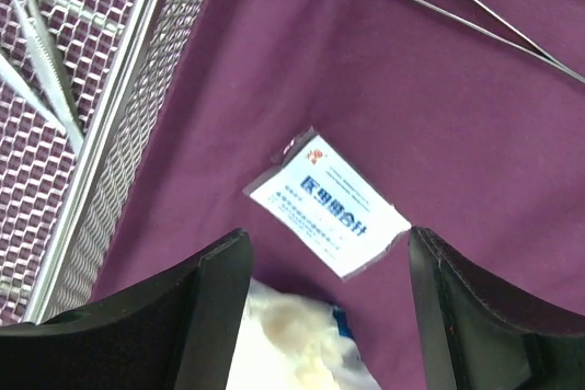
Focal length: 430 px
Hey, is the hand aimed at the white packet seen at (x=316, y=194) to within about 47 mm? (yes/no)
yes
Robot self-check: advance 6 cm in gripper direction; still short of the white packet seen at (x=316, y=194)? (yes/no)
no
